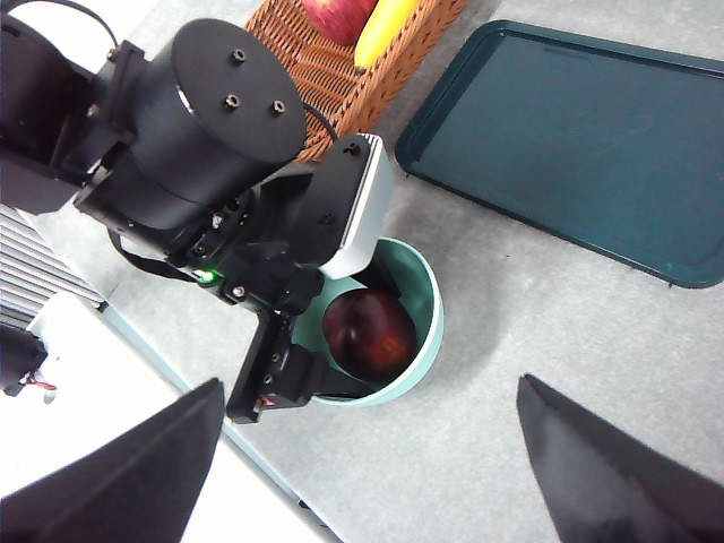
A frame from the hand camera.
wrist cam: the dark green tray at [566, 136] above or below the jaws' center line, how far
Report lengths in millimetres.
Answer:
Up: 27 mm.
Check whether the plum at [369, 335] sits less than 93 mm away from the jaw tips. (yes/no)
Answer:
No.
To get my fingers lined up with the dark green tray at [566, 136], which way and how far do I move sideways (millimetres)?
Answer:
Right: 146 mm.
How much farther forward along the tool axis is the dark green tray at [566, 136] than the fingertips (millimetres)?
Answer:
291 mm.
